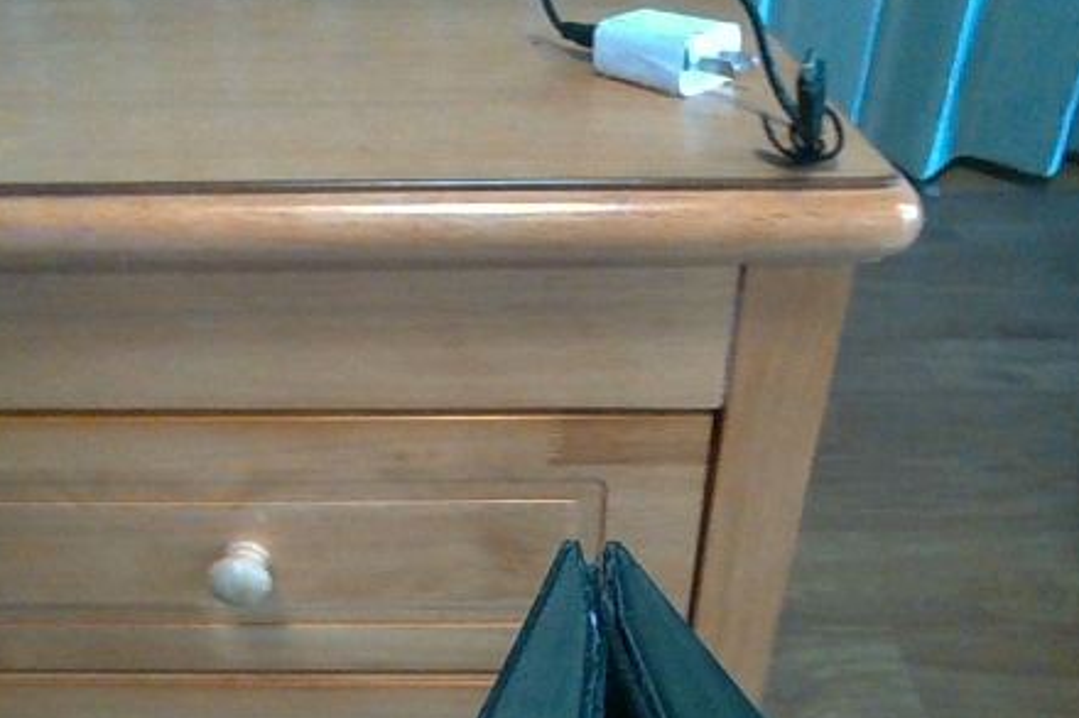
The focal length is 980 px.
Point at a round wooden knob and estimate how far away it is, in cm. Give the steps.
Location: (239, 579)
Opposite edges: (241, 542), (241, 606)
Size in pixels = 606 - 542 = 64 px
Real size ≈ 2.5 cm
Distance = focal length * real size / size in pixels = 980 * 2.5 / 64 = 38.3 cm
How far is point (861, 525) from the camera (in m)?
0.884
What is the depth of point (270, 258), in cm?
31.3
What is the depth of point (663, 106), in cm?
36.7
